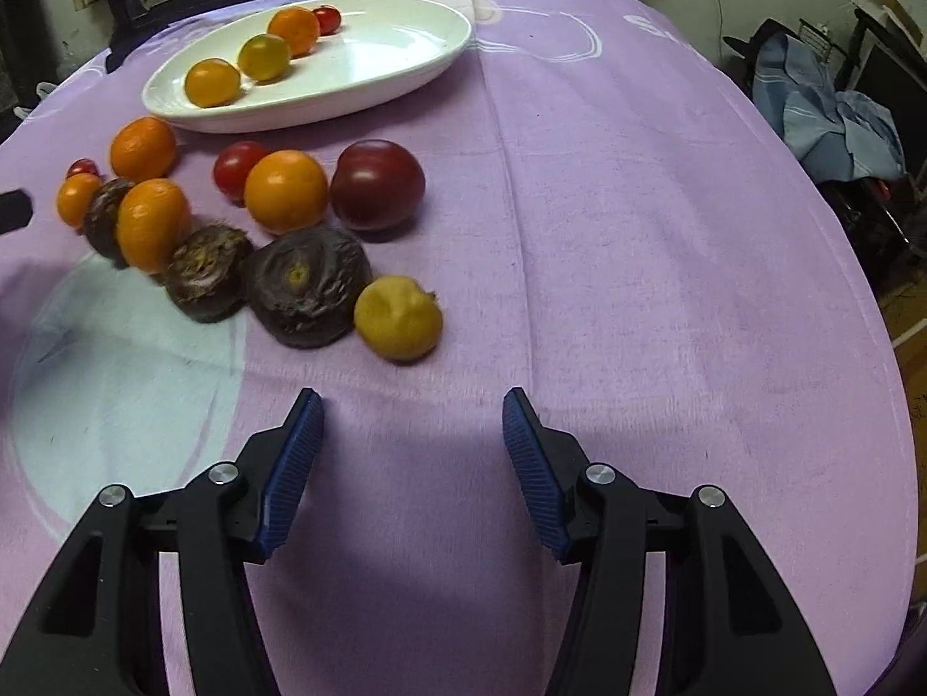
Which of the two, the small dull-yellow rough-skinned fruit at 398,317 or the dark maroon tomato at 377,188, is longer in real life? the dark maroon tomato
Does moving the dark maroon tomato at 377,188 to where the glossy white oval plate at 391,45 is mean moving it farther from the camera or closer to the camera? farther
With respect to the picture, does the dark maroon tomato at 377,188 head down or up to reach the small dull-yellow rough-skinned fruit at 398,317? down
